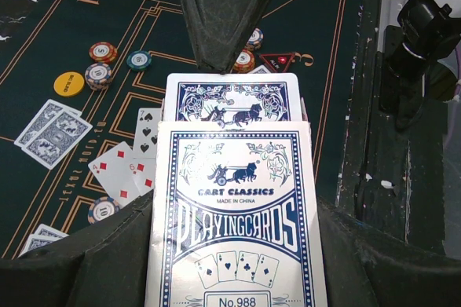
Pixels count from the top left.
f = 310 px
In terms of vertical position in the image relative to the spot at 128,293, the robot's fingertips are further up.
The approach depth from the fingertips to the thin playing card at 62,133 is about 24.7 cm.
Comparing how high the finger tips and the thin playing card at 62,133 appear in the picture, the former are lower.
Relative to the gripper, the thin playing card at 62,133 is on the left.
